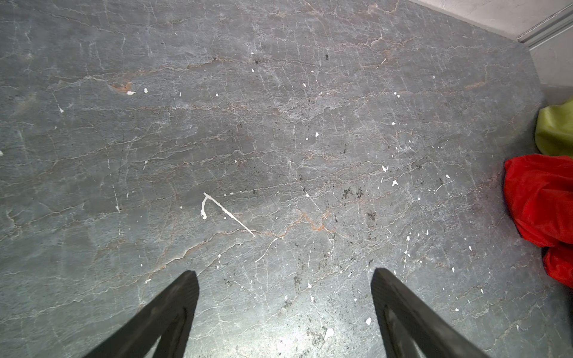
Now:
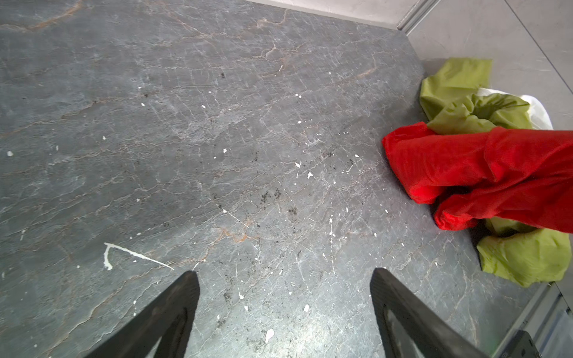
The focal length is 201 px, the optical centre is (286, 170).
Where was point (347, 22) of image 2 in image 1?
[462, 24]
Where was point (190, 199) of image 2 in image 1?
[279, 174]
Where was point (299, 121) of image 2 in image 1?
[393, 122]
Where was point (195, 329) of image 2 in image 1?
[264, 301]
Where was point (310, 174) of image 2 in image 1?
[395, 183]
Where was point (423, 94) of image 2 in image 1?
[542, 126]
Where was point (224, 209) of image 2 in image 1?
[307, 193]
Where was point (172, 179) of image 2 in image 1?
[267, 149]
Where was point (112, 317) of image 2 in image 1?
[200, 263]
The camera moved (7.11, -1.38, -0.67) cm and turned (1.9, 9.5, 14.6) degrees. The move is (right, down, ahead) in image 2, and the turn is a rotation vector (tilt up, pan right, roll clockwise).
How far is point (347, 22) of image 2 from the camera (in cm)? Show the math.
Match in image 1: (462, 24)
Lens distortion: small, but non-square pixels can throw off triangulation
Depth by eye ≈ 51.5 cm
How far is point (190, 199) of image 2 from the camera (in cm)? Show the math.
Match in image 1: (279, 174)
Lens distortion: small
With the camera's turn undone = (279, 174) rotated by (-1.9, -9.5, -14.6) degrees = (248, 187)
Shift in x = 248 - 190 = 58 px
Pixels from centre = 248 - 286 = -38 px
Depth = (focal length · move right - pixels from centre · move ahead) / shift = (201 · 7.11 - (-38) · (-0.67)) / 58 = (1429.11 - 25.46) / 58 = 1403.65 / 58 = 24.2 cm
